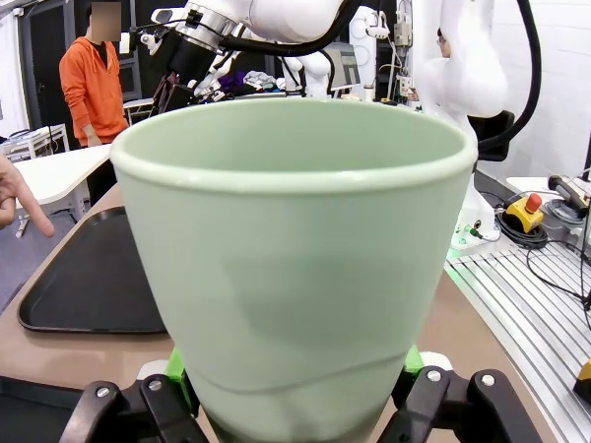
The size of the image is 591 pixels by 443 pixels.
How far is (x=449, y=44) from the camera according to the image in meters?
0.584

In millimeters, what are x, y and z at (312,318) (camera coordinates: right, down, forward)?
(3, 18, 63)

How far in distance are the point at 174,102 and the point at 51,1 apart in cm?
472.7

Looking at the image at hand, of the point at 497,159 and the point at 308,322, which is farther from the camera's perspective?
the point at 497,159

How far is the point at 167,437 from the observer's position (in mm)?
73

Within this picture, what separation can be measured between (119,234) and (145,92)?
4.179m

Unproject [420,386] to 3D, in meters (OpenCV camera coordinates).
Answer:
(0.036, 0.048, 0.091)

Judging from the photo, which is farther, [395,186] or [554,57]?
[554,57]

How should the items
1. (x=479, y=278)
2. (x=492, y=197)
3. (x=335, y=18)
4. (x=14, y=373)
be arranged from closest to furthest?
1. (x=14, y=373)
2. (x=335, y=18)
3. (x=479, y=278)
4. (x=492, y=197)

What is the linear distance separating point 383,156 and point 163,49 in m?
0.459

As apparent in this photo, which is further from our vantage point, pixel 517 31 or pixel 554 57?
pixel 517 31

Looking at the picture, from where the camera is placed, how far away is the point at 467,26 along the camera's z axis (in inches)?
21.66

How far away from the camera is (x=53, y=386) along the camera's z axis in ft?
0.819

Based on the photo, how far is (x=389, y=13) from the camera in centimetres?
379.0

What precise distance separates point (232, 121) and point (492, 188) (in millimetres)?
1190

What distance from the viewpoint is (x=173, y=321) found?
76 millimetres

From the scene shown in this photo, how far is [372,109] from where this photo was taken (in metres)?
0.110

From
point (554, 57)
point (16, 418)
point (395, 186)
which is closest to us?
point (395, 186)

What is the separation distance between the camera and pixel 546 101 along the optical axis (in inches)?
86.92

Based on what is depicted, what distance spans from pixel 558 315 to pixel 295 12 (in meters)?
0.669

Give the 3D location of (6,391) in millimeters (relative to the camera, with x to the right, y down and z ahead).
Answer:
(-285, 166, 238)

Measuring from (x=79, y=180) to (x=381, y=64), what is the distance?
4211 millimetres

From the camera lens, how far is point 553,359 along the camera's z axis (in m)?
0.432
